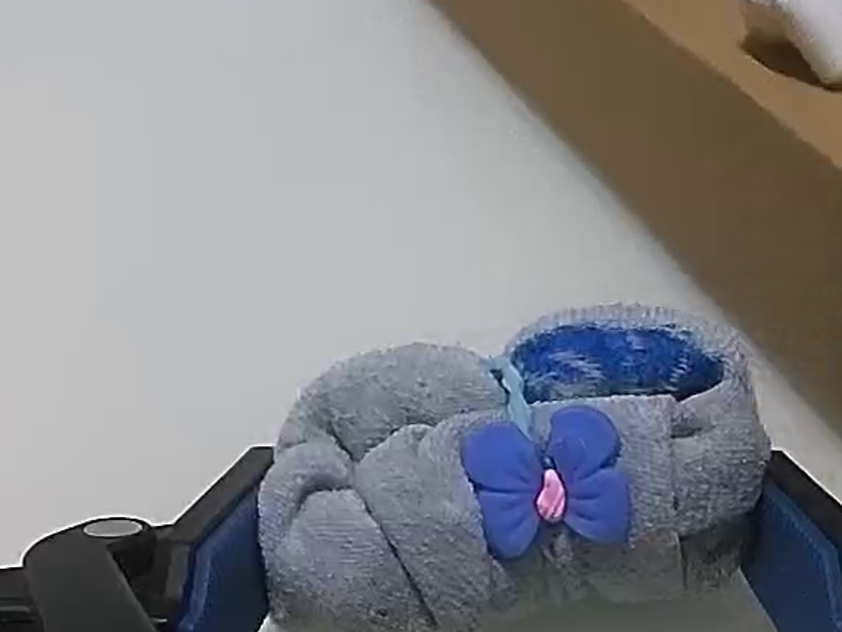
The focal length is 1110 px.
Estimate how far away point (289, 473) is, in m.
0.13
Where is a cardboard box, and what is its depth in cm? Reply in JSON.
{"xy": [769, 183], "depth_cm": 17.9}
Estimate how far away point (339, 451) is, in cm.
13.2
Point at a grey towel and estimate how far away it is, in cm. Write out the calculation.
Location: (368, 501)
Endpoints: (260, 527), (762, 425)
Size in pixels = sqrt((762 - 260)^2 + (527 - 425)^2) = 512 px
Physical size ≈ 6.0 cm
Depth = focal length * physical size / size in pixels = 1110 * 6.0 / 512 = 13.0 cm
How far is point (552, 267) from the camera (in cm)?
22.1
